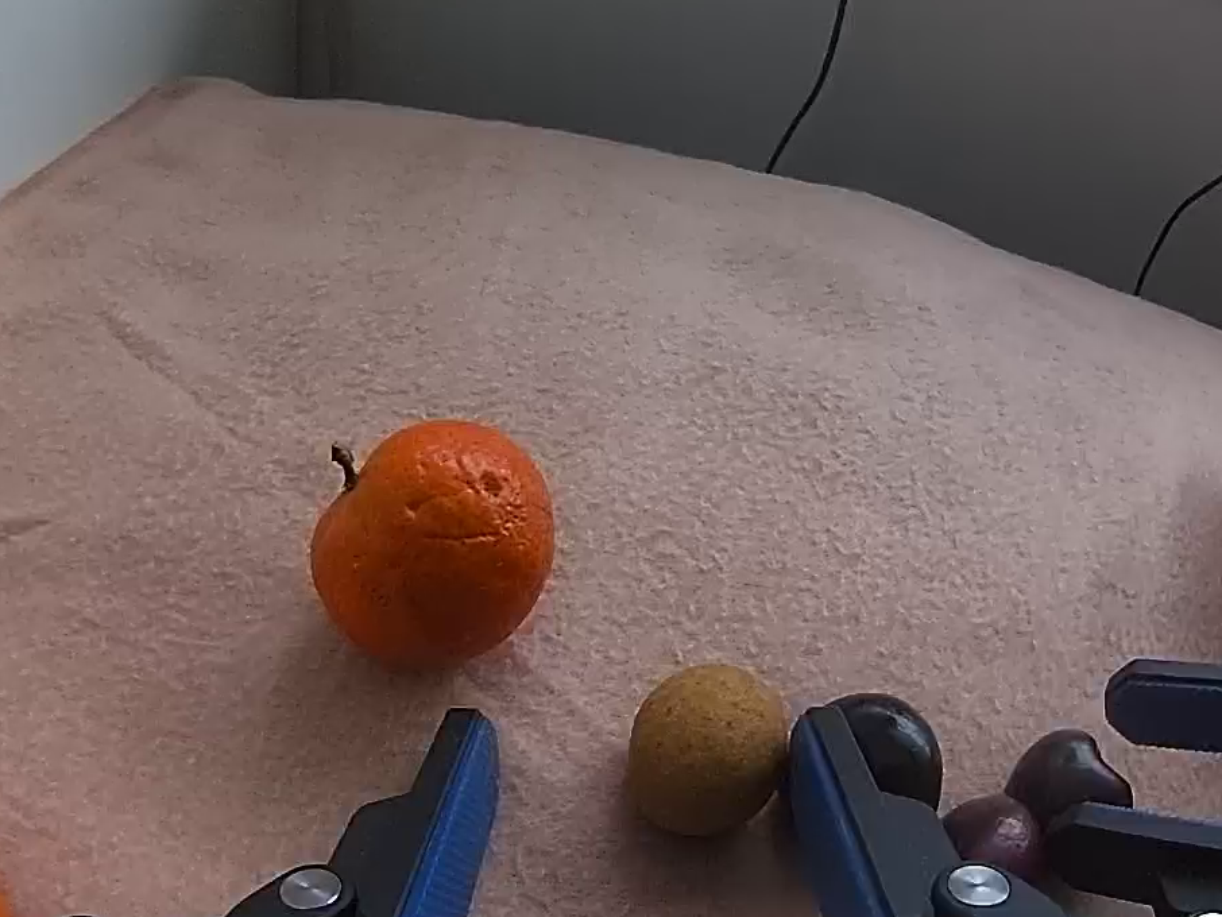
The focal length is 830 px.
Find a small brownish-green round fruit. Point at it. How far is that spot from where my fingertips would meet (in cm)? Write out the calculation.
Where the fingertips would meet: pixel (644, 733), depth ≈ 13.1 cm
Small brownish-green round fruit: pixel (710, 736), depth ≈ 11.9 cm
Forward = object depth − fingertip depth = 11.9 − 13.1 = -1.2 cm
Right of the fingertips ≈ 1.0 cm
Down from the fingertips ≈ -0.2 cm
Distance = √(forward² + right² + down²) = √((-1.2)² + 1.0² + (-0.2)²) = 1.6 cm
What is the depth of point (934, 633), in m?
0.163
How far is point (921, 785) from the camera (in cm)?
12.3
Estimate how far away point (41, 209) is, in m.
0.189
